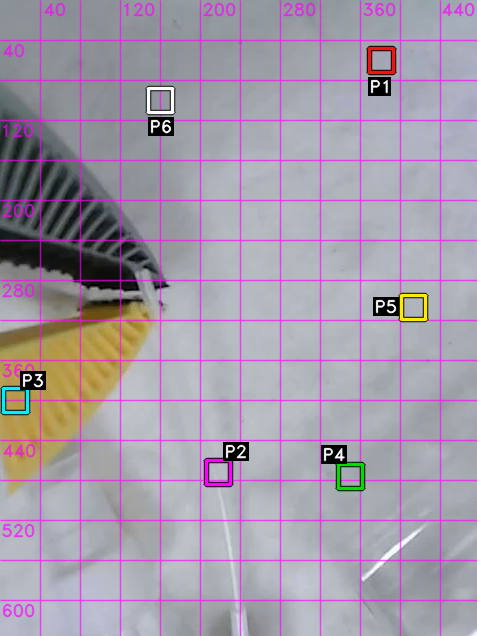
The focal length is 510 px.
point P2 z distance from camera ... 13.8 centimetres.
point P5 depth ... 14.4 centimetres.
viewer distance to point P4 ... 14.1 centimetres.
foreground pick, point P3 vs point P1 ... Point P3.
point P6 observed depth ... 14.0 centimetres.
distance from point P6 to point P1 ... 6.4 centimetres.
